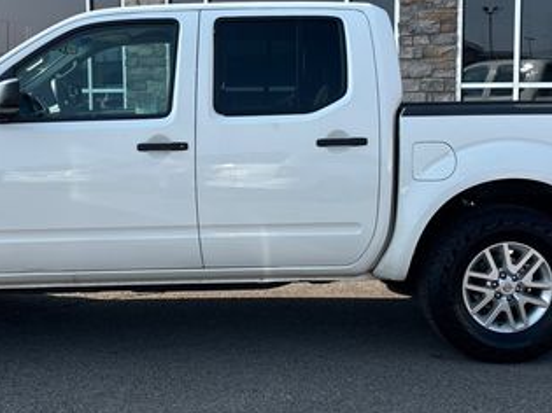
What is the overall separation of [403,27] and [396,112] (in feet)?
21.2

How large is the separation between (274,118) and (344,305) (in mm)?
2002

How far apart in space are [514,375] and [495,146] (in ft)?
4.16

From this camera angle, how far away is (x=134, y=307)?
5.99 metres

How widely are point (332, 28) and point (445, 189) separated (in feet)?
3.72

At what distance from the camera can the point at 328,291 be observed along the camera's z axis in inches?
258

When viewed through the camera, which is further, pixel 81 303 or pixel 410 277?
pixel 81 303

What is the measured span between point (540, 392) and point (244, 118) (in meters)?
2.12

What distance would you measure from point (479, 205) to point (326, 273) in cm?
98

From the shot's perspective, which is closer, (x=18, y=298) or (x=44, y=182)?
(x=44, y=182)

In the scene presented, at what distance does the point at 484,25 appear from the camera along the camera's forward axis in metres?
10.6

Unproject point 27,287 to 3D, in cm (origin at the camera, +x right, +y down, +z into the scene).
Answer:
(-142, 46, 466)

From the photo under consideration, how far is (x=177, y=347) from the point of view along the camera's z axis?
506 cm

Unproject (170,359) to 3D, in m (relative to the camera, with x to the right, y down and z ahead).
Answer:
(-0.62, 0.89, 4.84)

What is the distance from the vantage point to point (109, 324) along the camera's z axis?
554cm

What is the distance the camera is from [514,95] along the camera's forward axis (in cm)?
1067

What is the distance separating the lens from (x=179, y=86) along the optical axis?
4624 mm

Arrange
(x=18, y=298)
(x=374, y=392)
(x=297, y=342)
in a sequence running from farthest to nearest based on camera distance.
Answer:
1. (x=18, y=298)
2. (x=297, y=342)
3. (x=374, y=392)

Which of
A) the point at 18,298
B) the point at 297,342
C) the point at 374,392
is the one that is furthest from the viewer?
the point at 18,298

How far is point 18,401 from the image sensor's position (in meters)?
4.17

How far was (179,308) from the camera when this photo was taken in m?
5.97

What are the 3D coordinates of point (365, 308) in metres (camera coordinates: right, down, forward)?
(0.64, 0.73, 6.05)
